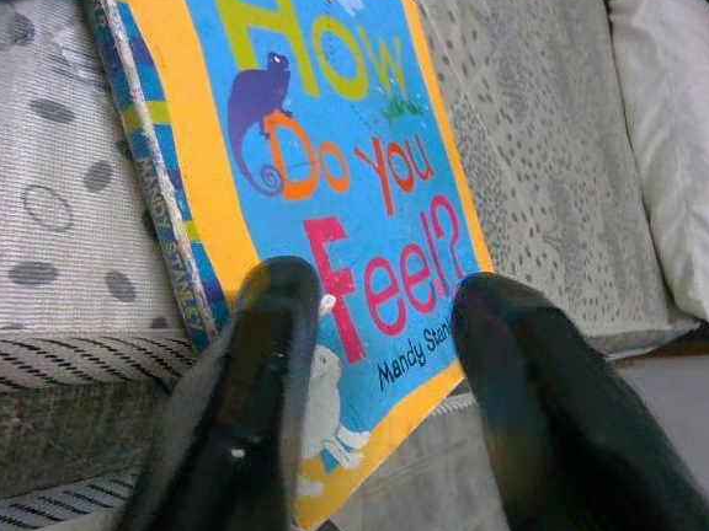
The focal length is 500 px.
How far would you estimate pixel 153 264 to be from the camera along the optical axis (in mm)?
111

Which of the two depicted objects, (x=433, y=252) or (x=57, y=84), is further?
(x=433, y=252)

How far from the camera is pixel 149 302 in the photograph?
10.9 cm

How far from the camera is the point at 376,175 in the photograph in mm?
174

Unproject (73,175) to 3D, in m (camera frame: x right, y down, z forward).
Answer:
(-0.060, -0.019, 0.104)

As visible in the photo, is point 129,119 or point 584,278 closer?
point 129,119

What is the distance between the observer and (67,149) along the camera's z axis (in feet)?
0.342

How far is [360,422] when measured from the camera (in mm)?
140

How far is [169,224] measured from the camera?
10.8cm

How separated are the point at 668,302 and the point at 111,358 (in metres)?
0.813

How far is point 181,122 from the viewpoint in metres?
0.114

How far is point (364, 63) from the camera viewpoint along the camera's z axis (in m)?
0.184

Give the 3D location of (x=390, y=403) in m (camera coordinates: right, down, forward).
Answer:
(0.011, 0.042, 0.153)

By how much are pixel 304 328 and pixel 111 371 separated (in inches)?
1.97

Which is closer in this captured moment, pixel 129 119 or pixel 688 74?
pixel 129 119

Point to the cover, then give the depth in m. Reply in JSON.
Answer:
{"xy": [325, 149], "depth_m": 0.154}

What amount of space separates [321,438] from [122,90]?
0.313 ft

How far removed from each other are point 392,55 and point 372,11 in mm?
19
